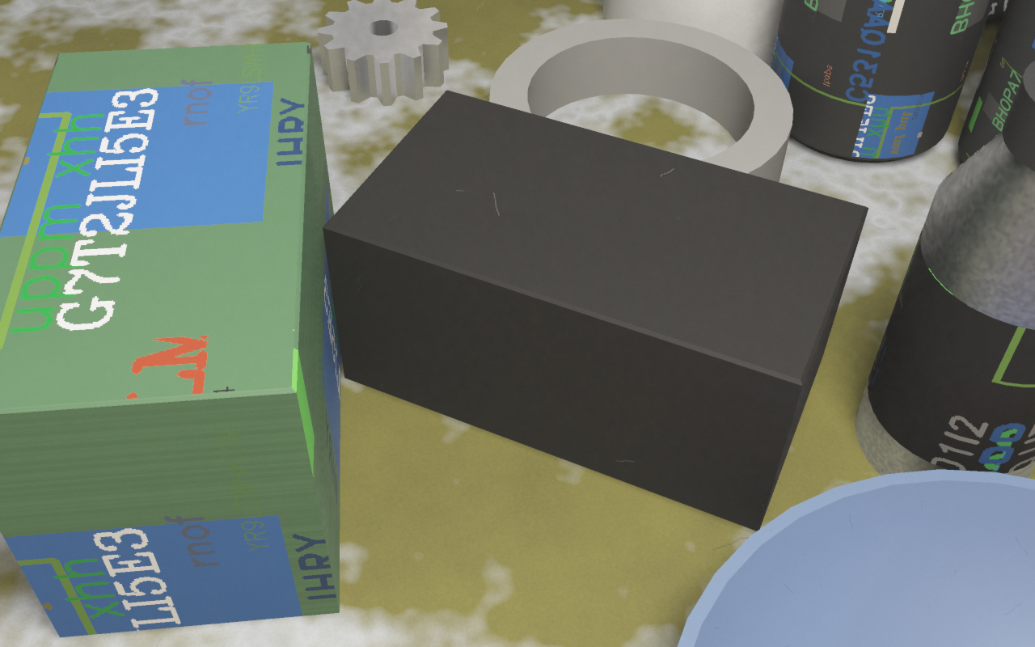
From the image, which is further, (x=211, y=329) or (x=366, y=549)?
(x=366, y=549)

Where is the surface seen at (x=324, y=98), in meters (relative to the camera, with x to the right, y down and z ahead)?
(-0.071, -0.083, 0.411)

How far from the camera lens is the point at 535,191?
284 mm

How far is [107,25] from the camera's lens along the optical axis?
1.459 ft

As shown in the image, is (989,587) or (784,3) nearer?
(989,587)

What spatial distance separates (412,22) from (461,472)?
0.647 feet

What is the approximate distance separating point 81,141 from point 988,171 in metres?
0.203

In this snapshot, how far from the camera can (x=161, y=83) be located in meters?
0.274

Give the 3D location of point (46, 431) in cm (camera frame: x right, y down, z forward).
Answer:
(-8.7, 2.0, 20.6)

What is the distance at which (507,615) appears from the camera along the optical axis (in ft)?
0.863

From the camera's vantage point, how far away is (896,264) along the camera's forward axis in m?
0.351

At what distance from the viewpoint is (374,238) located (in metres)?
0.270

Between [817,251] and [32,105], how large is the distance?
29.2 centimetres

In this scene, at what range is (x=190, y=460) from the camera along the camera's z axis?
21.6 centimetres

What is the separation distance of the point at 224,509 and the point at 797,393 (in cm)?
12.4

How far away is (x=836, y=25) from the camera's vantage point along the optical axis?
0.355 metres

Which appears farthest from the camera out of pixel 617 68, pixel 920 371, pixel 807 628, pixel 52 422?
pixel 617 68
